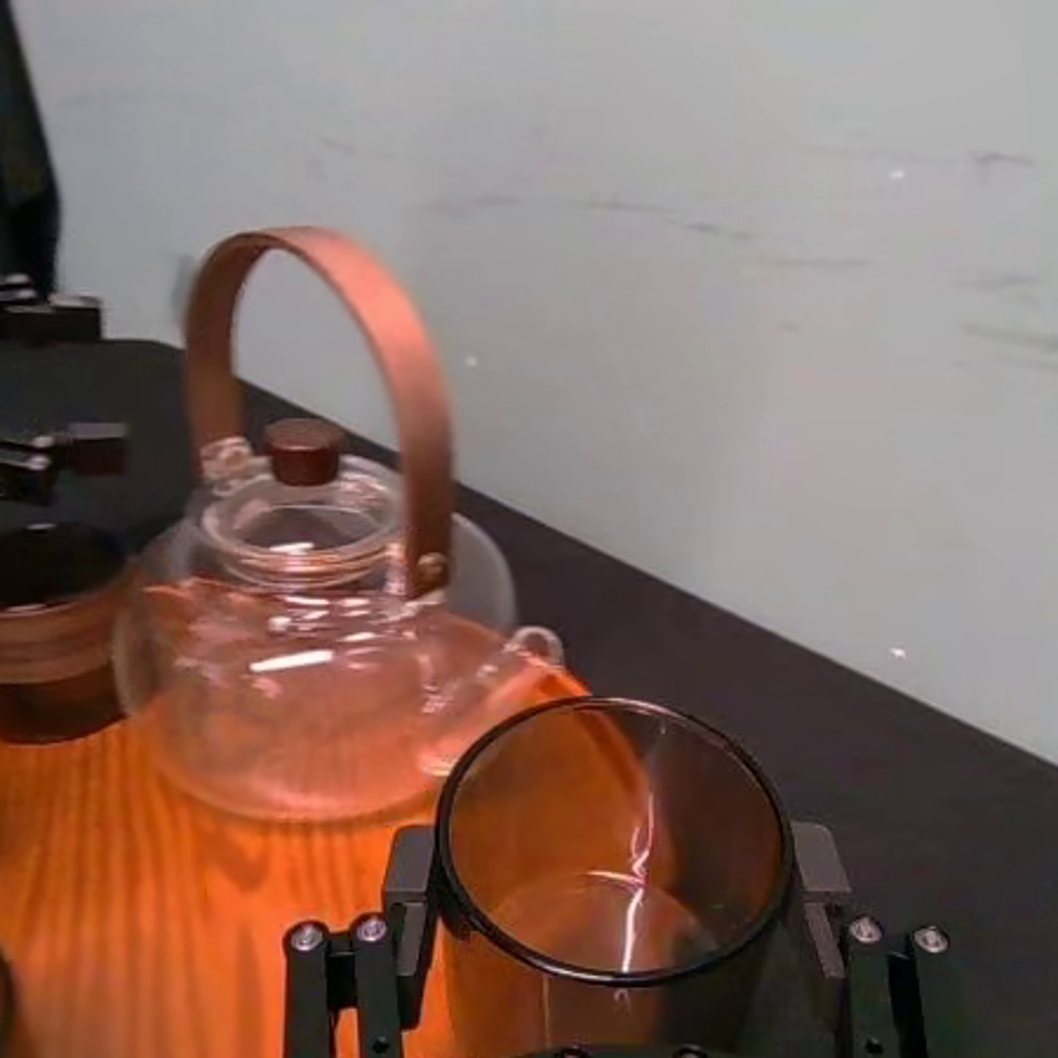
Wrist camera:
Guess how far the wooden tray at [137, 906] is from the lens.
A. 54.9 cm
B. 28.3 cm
B

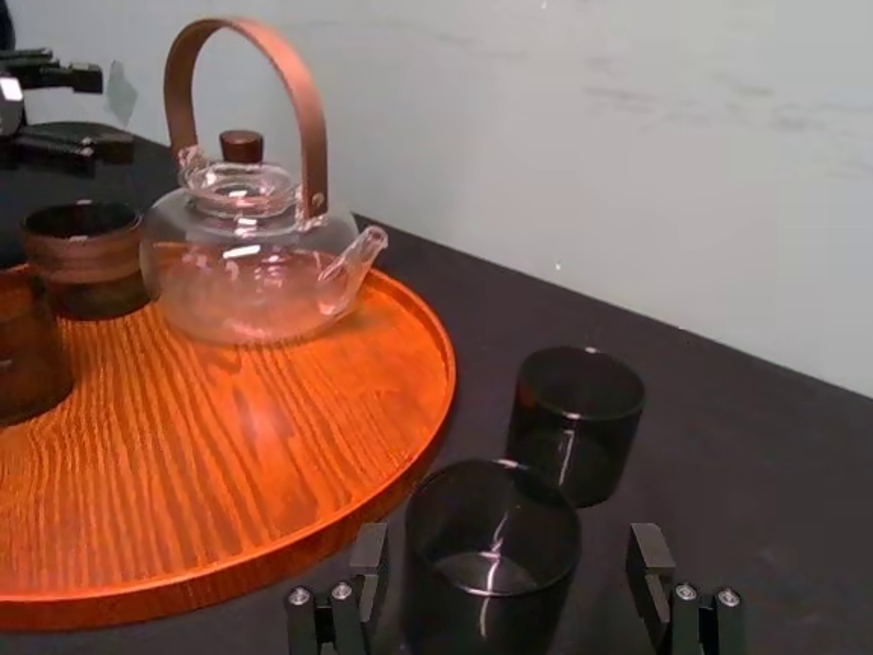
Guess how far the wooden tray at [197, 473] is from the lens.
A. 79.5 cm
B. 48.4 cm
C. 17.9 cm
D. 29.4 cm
D

